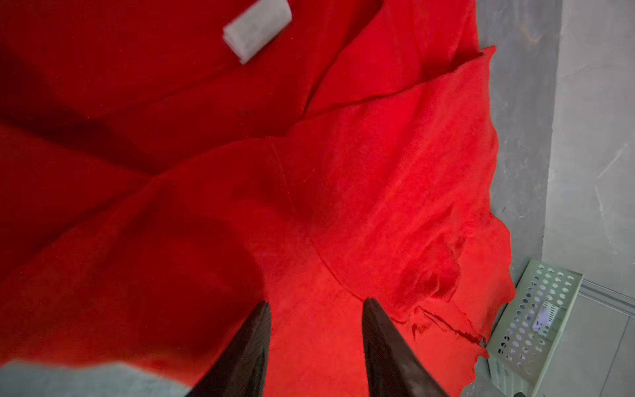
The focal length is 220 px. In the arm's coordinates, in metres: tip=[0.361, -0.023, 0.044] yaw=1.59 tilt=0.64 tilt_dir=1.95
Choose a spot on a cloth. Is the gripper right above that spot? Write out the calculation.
Cloth: at (206, 184)
Where the gripper would land: (295, 294)
Gap right in the picture ≈ -0.033 m
Gap up in the picture ≈ 0.054 m
Picture right, in the arm's axes = (cos(yaw), sin(yaw)) = (cos(1.59), sin(1.59)) = (-0.019, 1.000)
Picture up, in the arm's axes = (-sin(yaw), cos(yaw)) = (-1.000, -0.019)
Move = gap right × picture right + gap up × picture up = -0.033 × (-0.019, 1.000) + 0.054 × (-1.000, -0.019) = (-0.053, -0.034) m
Target = tip + move = (0.361, -0.023) + (-0.053, -0.034) = (0.308, -0.057) m
Distance to move = √((-0.053)² + (-0.034)²) = 0.063 m
Lined up (within 0.02 m)? 0.063 ≥ 0.02, so no
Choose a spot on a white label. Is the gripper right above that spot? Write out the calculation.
White label: at (265, 18)
Where the gripper would land: (295, 294)
Gap right in the picture ≈ -0.007 m
Gap up in the picture ≈ 0.108 m
Picture right, in the arm's axes = (cos(yaw), sin(yaw)) = (cos(1.59), sin(1.59)) = (-0.019, 1.000)
Picture up, in the arm's axes = (-sin(yaw), cos(yaw)) = (-1.000, -0.019)
Move = gap right × picture right + gap up × picture up = -0.007 × (-0.019, 1.000) + 0.108 × (-1.000, -0.019) = (-0.108, -0.009) m
Target = tip + move = (0.361, -0.023) + (-0.108, -0.009) = (0.253, -0.032) m
Distance to move = √((-0.108)² + (-0.009)²) = 0.108 m
Lined up (within 0.02 m)? 0.108 ≥ 0.02, so no
